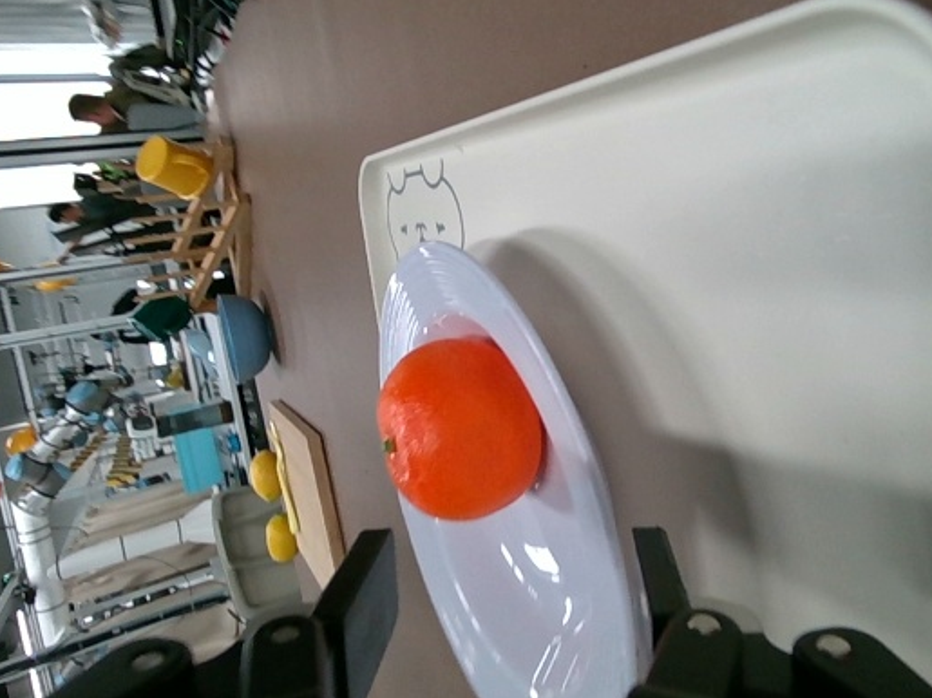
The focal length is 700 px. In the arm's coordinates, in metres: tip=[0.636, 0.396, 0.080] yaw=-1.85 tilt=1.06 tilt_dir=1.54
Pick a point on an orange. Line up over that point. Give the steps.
Orange: pixel (458, 422)
Where the gripper would land: (738, 469)
Offset right in the picture ≈ -0.092 m
Offset up in the picture ≈ -0.015 m (as if seen from straight overhead; perspective puts the point's pixel above the landing spot)
Picture right, in the arm's axes = (cos(yaw), sin(yaw)) = (cos(-1.85), sin(-1.85)) = (-0.276, -0.961)
Picture up, in the arm's axes = (-sin(yaw), cos(yaw)) = (0.961, -0.276)
Move = offset right * picture right + offset up * picture up = -0.092 * (-0.276, -0.961) + (-0.015) * (0.961, -0.276) = (0.011, 0.093) m
Goal = tip + move = (0.636, 0.396) + (0.011, 0.093) = (0.647, 0.489) m
Distance to move = sqrt(0.011^2 + 0.093^2) = 0.094 m
Lined up to begin with (within 0.02 m)? 0.094 >= 0.02, so no
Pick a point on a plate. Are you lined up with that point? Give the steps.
Plate: pixel (543, 624)
Where the gripper would land: (738, 469)
Offset right in the picture ≈ -0.084 m
Offset up in the picture ≈ -0.117 m
Picture right, in the arm's axes = (cos(yaw), sin(yaw)) = (cos(-1.85), sin(-1.85)) = (-0.276, -0.961)
Picture up, in the arm's axes = (-sin(yaw), cos(yaw)) = (0.961, -0.276)
Move = offset right * picture right + offset up * picture up = -0.084 * (-0.276, -0.961) + (-0.117) * (0.961, -0.276) = (-0.089, 0.113) m
Goal = tip + move = (0.636, 0.396) + (-0.089, 0.113) = (0.547, 0.509) m
Distance to move = sqrt((-0.089)^2 + 0.113^2) = 0.144 m
Lined up (within 0.02 m)? 0.144 >= 0.02, so no
